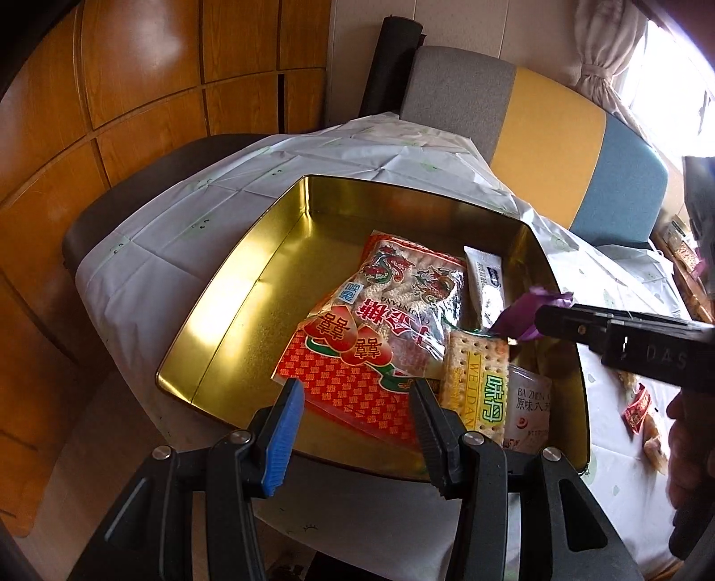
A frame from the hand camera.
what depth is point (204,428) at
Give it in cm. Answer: 16 cm
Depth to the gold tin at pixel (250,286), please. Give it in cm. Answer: 24 cm
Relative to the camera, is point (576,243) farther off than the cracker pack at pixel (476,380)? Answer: yes
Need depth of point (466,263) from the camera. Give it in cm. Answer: 25 cm
